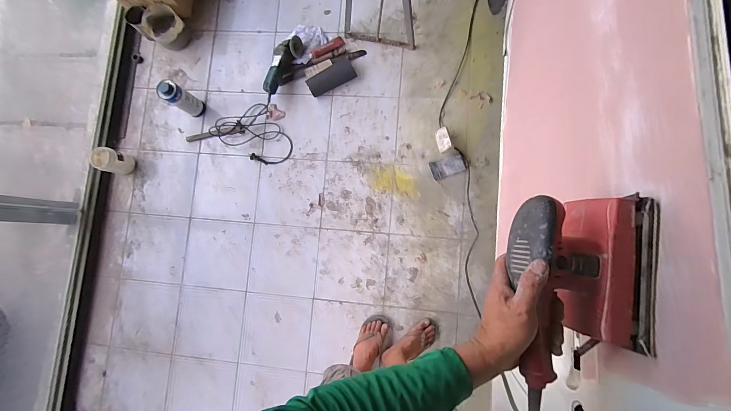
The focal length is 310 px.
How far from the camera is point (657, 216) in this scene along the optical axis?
38.5 centimetres

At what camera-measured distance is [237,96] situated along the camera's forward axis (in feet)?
4.936

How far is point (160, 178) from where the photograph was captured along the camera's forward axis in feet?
5.164

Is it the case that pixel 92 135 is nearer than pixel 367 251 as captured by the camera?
No

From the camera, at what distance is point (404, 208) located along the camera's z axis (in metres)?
1.383

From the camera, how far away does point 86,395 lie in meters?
1.580

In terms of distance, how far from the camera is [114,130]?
5.179 ft

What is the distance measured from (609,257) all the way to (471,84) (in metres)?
1.225

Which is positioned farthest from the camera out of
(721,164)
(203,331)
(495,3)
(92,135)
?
(92,135)

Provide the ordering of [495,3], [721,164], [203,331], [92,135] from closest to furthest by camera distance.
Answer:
[721,164] → [495,3] → [203,331] → [92,135]

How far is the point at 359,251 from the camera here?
1.388m

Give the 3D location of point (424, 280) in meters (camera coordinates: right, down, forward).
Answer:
(0.252, 0.322, 1.341)

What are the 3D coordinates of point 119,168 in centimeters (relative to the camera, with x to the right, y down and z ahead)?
(-118.1, -17.9, 149.8)

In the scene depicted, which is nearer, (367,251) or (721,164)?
(721,164)

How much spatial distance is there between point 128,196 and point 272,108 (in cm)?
87.5

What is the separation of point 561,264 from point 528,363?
0.127 meters

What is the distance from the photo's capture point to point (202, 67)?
1.586 meters

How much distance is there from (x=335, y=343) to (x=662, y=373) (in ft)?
3.913

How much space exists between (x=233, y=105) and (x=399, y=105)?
79.6cm

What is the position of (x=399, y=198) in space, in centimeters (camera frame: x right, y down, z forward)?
(15.1, -3.2, 139.2)

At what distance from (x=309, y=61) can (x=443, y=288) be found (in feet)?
3.934

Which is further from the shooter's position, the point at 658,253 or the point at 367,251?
the point at 367,251

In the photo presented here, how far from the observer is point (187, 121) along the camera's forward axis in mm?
1559
